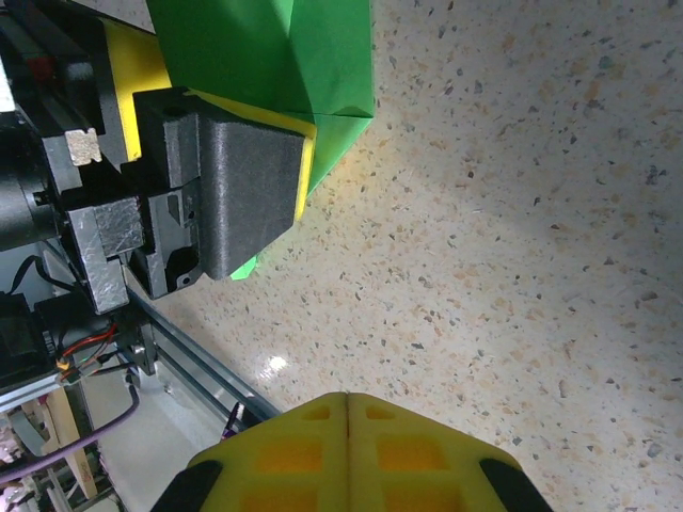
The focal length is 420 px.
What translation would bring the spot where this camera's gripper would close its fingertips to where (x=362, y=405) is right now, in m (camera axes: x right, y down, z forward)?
(0.002, -0.006, -0.010)

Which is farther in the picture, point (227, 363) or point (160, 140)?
point (227, 363)

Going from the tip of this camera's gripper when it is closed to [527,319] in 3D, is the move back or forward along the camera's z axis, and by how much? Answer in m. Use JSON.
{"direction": "forward", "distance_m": 0.040}

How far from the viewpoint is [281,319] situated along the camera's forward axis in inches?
9.17

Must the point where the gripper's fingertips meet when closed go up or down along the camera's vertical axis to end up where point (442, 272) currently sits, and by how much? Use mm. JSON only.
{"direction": "up", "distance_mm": 30}

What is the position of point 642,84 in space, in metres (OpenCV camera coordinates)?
(0.070, -0.041, 0.097)

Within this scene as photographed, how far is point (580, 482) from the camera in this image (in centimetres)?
13.6

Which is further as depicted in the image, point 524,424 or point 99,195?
point 524,424

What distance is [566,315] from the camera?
124mm

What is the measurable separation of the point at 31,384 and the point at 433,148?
43.3 centimetres

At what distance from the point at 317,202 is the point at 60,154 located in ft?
0.337

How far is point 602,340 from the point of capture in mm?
119

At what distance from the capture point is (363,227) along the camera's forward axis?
0.171 meters

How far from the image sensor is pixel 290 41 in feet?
0.556

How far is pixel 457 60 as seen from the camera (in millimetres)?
126

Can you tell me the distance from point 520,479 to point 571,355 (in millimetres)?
82

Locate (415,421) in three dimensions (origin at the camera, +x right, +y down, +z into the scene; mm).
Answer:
(13, 29, 75)

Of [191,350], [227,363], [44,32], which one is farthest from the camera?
[191,350]

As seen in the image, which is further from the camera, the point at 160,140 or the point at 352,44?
the point at 352,44

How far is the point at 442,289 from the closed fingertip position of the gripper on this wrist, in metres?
0.073

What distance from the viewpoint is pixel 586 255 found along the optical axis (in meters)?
0.116

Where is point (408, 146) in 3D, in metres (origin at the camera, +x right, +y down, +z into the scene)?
(0.023, -0.040, 0.146)

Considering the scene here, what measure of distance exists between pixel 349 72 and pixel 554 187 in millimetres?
84

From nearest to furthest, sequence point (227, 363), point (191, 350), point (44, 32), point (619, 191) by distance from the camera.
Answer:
point (619, 191)
point (44, 32)
point (227, 363)
point (191, 350)

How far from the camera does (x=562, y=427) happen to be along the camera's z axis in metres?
0.135

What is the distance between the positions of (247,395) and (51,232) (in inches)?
7.58

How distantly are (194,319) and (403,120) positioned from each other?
23.8 centimetres
